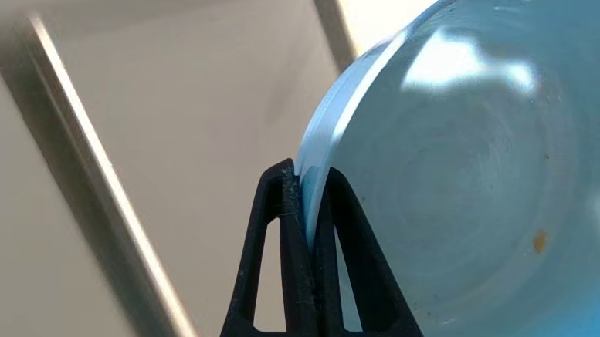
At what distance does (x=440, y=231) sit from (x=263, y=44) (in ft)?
0.978

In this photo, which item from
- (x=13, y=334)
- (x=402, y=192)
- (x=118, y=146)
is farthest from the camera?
(x=118, y=146)

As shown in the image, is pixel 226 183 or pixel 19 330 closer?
pixel 19 330

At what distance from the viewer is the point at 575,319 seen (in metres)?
0.180

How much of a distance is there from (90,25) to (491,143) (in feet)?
0.735

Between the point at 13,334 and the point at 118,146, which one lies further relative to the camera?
the point at 118,146

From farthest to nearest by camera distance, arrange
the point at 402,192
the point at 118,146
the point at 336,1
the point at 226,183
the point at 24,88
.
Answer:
1. the point at 336,1
2. the point at 226,183
3. the point at 118,146
4. the point at 24,88
5. the point at 402,192

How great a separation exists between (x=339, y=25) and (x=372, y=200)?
1.565ft

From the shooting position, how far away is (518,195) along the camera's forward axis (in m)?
0.189

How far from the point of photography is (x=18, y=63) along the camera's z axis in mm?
242

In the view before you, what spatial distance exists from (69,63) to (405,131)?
189 mm

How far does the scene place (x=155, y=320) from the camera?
0.929ft

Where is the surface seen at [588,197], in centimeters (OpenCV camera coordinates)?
(10.1, 1.0, 18.5)

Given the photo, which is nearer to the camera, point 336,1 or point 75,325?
point 75,325

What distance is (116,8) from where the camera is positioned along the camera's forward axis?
0.995 feet

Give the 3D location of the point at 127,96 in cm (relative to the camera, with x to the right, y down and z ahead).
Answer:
(-10.3, -4.3, 29.5)

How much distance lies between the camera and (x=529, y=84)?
0.173m

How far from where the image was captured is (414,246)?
0.601 feet

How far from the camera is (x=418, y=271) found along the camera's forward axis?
184 mm

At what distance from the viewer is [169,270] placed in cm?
29.3

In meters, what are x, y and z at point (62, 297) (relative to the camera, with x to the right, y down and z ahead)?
(-0.116, 0.063, 0.232)

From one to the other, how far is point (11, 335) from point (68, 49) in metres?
0.150

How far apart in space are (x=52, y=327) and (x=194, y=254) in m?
0.105
